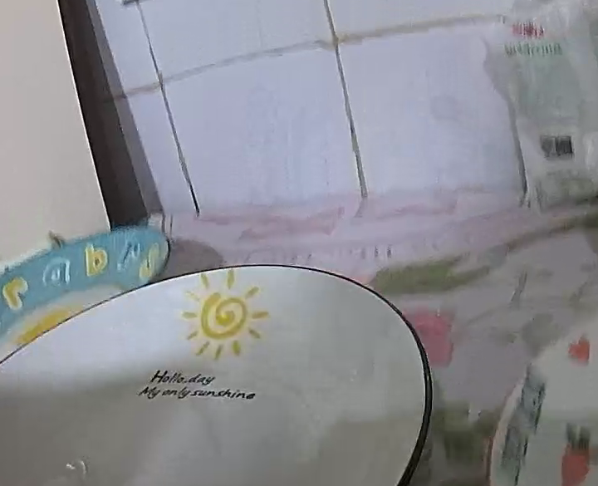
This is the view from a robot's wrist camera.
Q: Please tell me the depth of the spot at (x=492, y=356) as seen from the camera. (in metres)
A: 0.265 metres
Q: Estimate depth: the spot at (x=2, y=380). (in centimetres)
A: 22.3 centimetres
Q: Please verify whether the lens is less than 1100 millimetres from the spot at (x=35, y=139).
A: Yes
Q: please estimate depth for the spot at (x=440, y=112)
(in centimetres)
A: 45.7 centimetres
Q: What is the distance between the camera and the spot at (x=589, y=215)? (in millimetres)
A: 377 millimetres
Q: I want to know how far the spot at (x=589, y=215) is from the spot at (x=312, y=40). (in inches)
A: 9.4 inches
